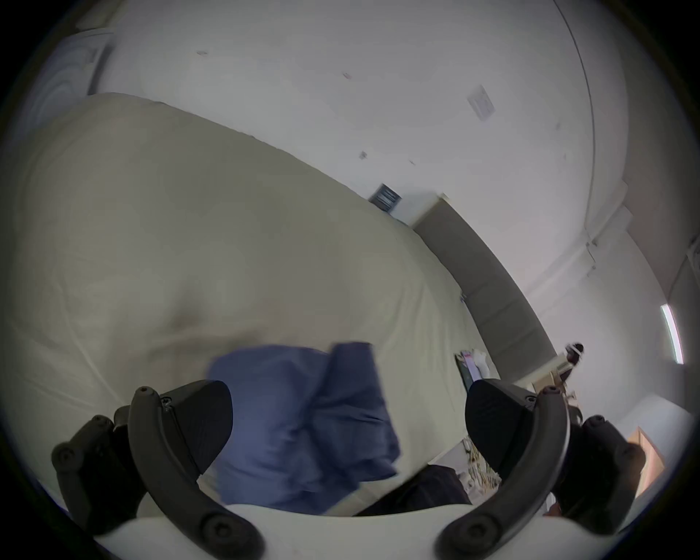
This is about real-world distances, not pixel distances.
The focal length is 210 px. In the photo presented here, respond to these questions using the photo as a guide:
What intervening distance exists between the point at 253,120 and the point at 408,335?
1.058m

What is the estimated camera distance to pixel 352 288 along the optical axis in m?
0.455

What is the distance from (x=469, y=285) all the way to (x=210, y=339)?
1.074m

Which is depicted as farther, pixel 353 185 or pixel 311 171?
pixel 353 185

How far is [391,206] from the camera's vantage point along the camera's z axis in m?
1.289

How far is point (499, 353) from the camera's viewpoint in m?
0.737

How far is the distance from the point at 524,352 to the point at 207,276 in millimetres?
1078

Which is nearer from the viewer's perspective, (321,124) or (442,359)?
(442,359)

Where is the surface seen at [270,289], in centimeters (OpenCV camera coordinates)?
(-12.5, 1.3, 30.9)

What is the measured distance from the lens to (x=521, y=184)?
125.2cm

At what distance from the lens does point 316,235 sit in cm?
49.5

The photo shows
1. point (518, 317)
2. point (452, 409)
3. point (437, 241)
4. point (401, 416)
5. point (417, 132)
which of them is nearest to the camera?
point (401, 416)

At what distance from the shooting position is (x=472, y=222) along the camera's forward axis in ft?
5.018

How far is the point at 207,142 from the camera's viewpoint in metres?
0.433

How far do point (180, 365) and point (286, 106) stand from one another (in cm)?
102.3

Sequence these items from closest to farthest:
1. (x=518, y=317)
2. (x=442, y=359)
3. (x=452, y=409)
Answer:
(x=452, y=409), (x=442, y=359), (x=518, y=317)

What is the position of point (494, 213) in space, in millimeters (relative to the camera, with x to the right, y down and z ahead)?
(1259, -587, 1464)

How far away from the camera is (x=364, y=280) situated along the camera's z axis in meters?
0.512

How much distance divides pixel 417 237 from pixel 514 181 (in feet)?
3.640

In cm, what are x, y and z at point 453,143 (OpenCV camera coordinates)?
(64.1, -85.2, 99.5)

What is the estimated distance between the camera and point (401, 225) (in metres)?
1.175

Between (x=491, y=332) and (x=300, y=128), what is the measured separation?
4.277 ft
